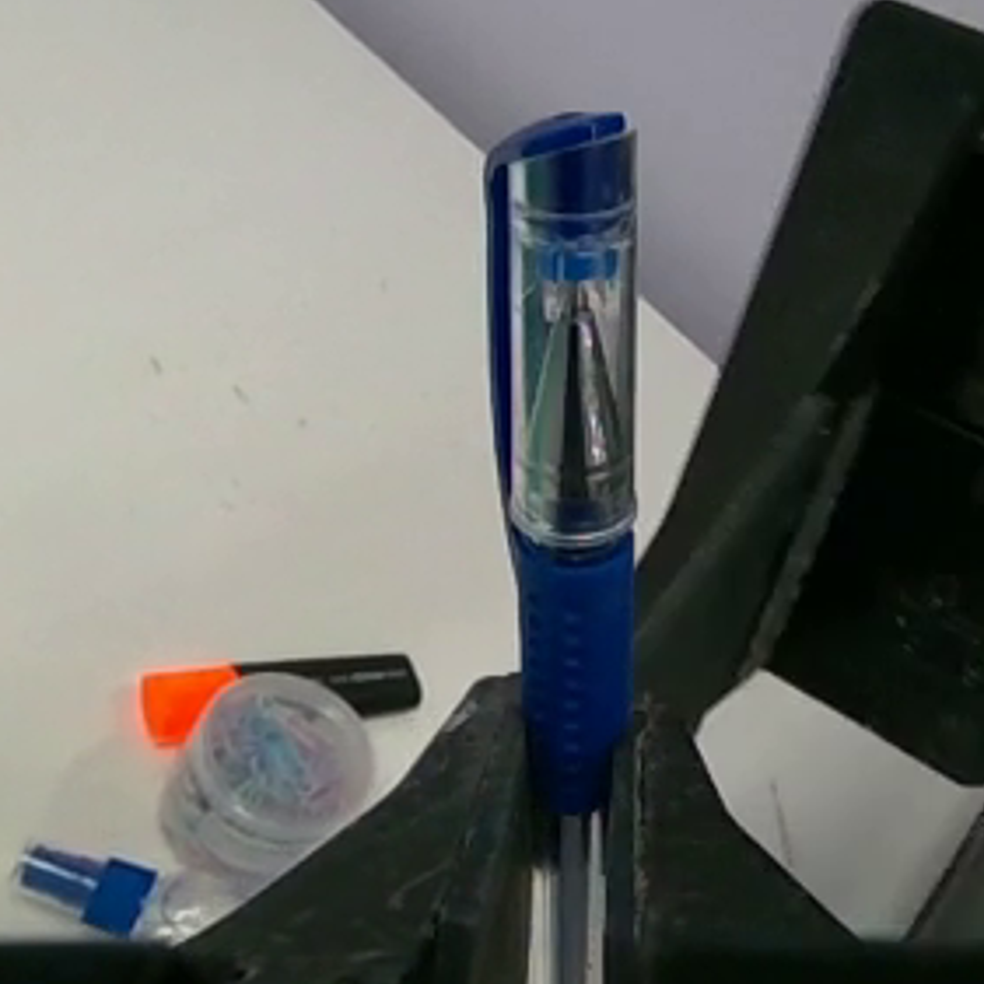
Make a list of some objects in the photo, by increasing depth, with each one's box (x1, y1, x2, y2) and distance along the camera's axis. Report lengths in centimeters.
- clear plastic jar: [161, 672, 375, 886], 44.8 cm
- orange and black marker: [140, 655, 424, 749], 48.2 cm

